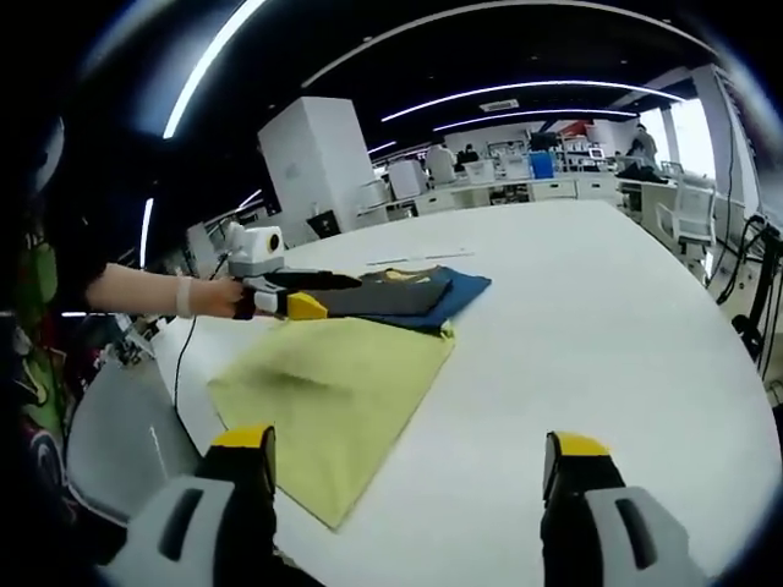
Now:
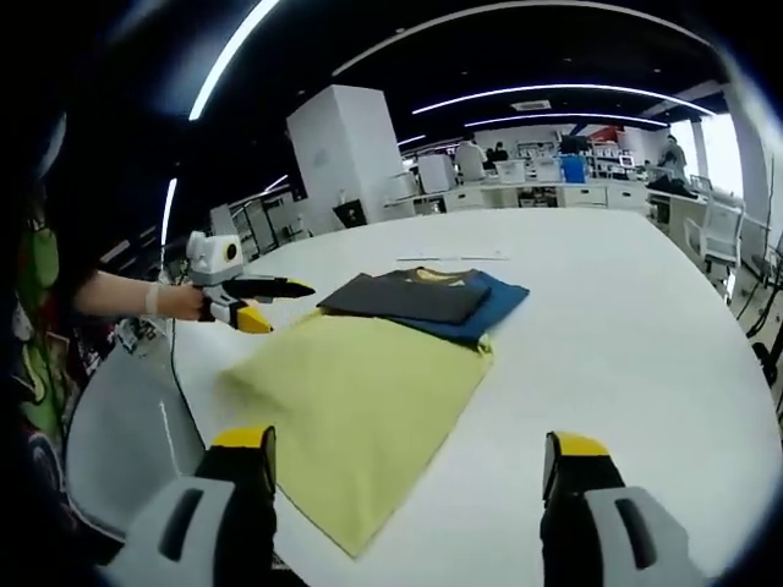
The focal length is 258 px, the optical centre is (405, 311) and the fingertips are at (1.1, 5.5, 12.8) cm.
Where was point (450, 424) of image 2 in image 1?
[416, 403]
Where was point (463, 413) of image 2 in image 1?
[427, 394]
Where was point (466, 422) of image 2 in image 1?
[431, 400]
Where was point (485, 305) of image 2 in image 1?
[447, 296]
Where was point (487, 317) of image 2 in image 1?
[449, 306]
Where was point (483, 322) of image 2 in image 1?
[446, 311]
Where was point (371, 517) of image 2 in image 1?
[348, 491]
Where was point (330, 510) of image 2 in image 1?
[311, 488]
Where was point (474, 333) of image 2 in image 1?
[436, 321]
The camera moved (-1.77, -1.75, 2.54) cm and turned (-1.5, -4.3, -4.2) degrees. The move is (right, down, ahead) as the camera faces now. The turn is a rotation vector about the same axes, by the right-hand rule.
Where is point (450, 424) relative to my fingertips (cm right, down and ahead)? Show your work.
Match in image 1: (416, 403)
Lens distortion: too large to triangulate
Depth by eye: about 20.1 cm
Right of the camera: about 3.8 cm
Down from the camera: about 9.6 cm
From the fingertips = (right, down, depth) - fingertips = (3.8, 9.6, 20.1) - (1.1, 5.5, 12.8) = (2.7, 4.1, 7.3) cm
Would closing now pinch that exact spot? no
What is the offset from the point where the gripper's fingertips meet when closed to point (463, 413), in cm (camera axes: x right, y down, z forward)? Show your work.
Match in image 1: (427, 394)
Lens distortion: too large to triangulate
Depth by eye: about 20.9 cm
Right of the camera: about 5.0 cm
Down from the camera: about 9.0 cm
From the fingertips = (right, down, depth) - fingertips = (5.0, 9.0, 20.9) - (1.1, 5.5, 12.8) = (3.9, 3.5, 8.1) cm
Would closing now pinch that exact spot? no
